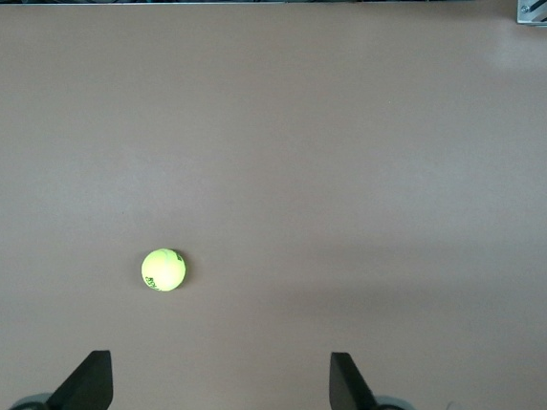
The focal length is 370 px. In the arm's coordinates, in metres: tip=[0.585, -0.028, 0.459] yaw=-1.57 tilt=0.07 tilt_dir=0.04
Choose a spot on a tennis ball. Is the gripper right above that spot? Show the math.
Tennis ball: at (163, 268)
Spot straight below the gripper: (239, 266)
Gap right in the picture ≈ -0.116 m
Gap up in the picture ≈ 0.006 m
Picture right, in the arm's axes = (cos(yaw), sin(yaw)) = (cos(-1.57), sin(-1.57)) = (0.001, -1.000)
Picture up, in the arm's axes = (-sin(yaw), cos(yaw)) = (1.000, 0.001)
Move = gap right × picture right + gap up × picture up = -0.116 × (0.001, -1.000) + 0.006 × (1.000, 0.001) = (0.006, 0.116) m
Target = tip + move = (0.585, -0.028) + (0.006, 0.116) = (0.591, 0.088) m
Distance to move = √(0.006² + 0.116²) = 0.116 m
Lined up (within 0.02 m)? 0.116 ≥ 0.02, so no
